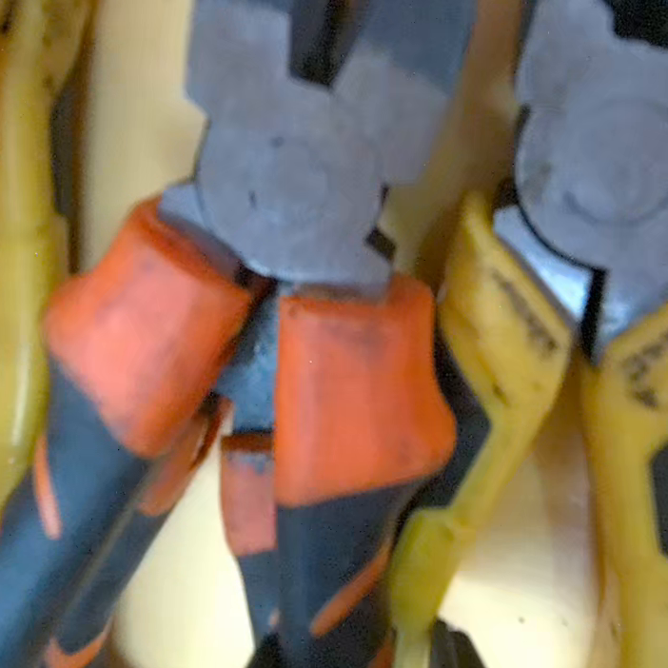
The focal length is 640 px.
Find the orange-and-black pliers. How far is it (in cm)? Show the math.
Pixel: (335, 387)
Edges: (46, 318), (439, 392)
Apparent span = √((439 - 46)² + (392 - 318)²) = 400 px
Actual span ≈ 4.3 cm
Distance from the camera = focal length × actual span / apparent span = 640 × 4.3 / 400 = 6.9 cm
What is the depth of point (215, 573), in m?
0.122
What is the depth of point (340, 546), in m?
0.072
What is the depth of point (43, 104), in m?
0.081
